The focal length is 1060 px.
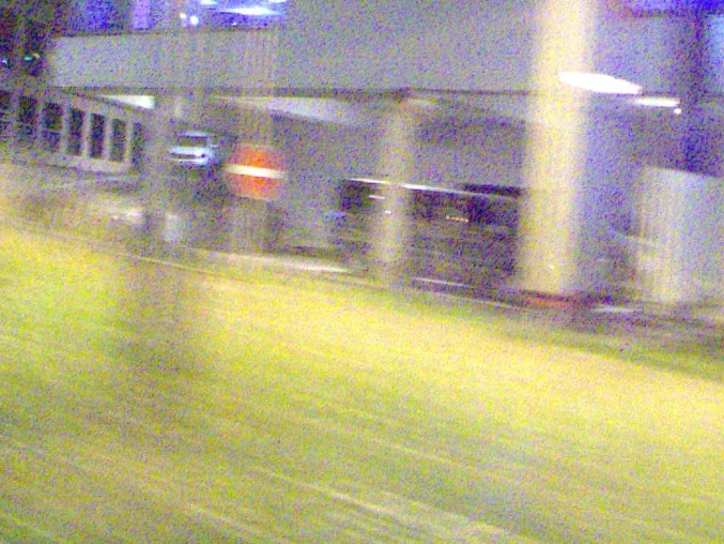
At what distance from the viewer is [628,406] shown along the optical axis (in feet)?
22.3

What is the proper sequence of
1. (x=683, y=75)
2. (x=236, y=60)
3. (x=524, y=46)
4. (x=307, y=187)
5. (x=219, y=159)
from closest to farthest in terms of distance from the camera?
1. (x=683, y=75)
2. (x=524, y=46)
3. (x=236, y=60)
4. (x=307, y=187)
5. (x=219, y=159)

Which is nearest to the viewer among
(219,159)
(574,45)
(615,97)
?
(574,45)

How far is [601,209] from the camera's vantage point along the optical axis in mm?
10190

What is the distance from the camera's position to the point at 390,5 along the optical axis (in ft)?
54.7

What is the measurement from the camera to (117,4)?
21.3 meters

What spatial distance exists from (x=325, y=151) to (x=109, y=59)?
37.6 feet

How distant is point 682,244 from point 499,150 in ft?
55.8

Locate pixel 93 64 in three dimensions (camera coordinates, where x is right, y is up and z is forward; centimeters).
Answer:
(-504, 388, 2154)

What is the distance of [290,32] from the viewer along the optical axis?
18.1 metres

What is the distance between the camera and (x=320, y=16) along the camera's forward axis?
17.6 meters

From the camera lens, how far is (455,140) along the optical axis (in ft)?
95.4

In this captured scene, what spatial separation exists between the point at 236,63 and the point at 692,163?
9.51 m

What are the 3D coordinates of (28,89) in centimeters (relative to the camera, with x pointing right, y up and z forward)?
(-1504, 821, 5225)

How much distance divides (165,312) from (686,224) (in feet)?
28.2

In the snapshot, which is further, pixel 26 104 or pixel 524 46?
pixel 26 104

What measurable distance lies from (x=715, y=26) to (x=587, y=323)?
4.21 meters

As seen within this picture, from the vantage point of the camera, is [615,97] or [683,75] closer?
[615,97]

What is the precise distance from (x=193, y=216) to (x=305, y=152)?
1106 inches

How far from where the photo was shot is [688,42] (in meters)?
11.4

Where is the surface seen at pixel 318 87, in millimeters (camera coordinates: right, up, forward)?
(-665, 2935, 17668)

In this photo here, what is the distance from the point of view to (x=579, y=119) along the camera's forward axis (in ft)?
32.0

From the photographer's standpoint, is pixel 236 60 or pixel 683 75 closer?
pixel 683 75
